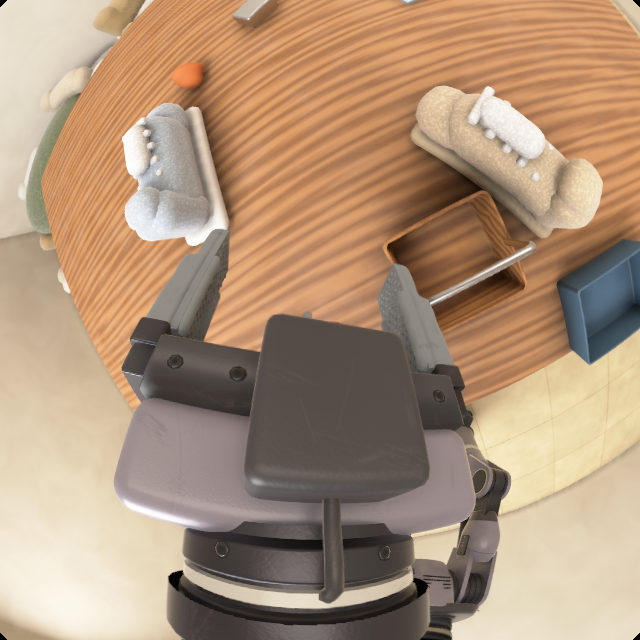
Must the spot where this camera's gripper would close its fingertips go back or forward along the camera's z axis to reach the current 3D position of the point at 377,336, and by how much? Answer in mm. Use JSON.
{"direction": "back", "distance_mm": 97}

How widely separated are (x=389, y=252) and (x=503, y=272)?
4.91 inches

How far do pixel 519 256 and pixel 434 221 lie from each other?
0.11m

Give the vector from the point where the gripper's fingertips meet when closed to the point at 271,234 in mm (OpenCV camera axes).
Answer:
(-46, -60, 124)

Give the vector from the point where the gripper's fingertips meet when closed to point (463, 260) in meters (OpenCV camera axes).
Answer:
(0.145, -0.025, 0.077)

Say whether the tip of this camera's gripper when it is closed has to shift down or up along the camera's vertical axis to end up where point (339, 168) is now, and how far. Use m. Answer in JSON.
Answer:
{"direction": "up", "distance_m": 0.118}

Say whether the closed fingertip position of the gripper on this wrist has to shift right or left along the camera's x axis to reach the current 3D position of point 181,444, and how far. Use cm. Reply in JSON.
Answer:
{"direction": "left", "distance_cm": 2.4}

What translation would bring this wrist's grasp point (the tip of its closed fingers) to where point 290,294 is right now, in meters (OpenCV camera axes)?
(-0.026, 0.004, 0.141)

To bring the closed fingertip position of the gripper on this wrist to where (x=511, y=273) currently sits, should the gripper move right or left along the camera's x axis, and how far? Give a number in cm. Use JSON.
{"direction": "right", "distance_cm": 17.9}

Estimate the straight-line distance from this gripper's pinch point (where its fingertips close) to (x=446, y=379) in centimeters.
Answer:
10.1

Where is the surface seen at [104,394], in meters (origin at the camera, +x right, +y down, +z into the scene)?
(-1.704, 0.589, 1.601)

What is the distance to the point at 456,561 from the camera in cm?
47.2

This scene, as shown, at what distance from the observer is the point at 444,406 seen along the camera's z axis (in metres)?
0.07

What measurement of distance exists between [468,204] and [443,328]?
0.12 meters

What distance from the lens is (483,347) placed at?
0.834 ft

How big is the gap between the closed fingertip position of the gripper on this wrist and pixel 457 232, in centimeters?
16.2

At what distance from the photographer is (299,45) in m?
0.19

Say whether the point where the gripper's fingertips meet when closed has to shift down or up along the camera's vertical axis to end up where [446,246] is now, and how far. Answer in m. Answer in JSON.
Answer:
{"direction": "up", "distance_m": 0.038}

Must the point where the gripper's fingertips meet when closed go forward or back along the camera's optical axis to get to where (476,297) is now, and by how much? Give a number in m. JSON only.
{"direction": "forward", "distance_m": 0.069}

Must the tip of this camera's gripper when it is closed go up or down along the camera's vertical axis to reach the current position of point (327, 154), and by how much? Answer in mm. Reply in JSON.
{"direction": "up", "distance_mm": 134}
